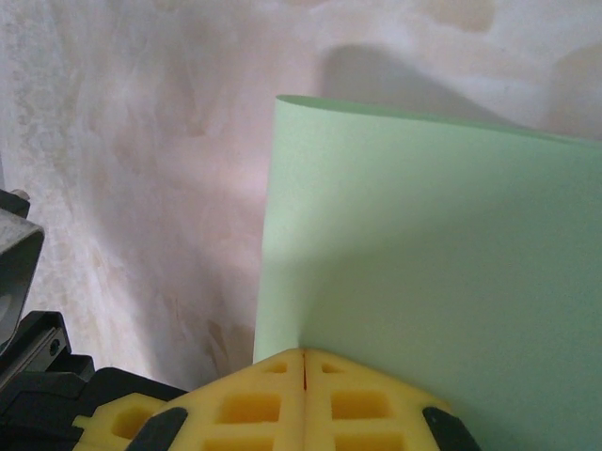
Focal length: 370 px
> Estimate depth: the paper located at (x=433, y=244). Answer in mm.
66
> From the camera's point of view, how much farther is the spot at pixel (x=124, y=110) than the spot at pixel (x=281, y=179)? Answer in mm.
77
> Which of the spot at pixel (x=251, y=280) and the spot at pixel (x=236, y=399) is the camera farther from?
spot at pixel (x=251, y=280)
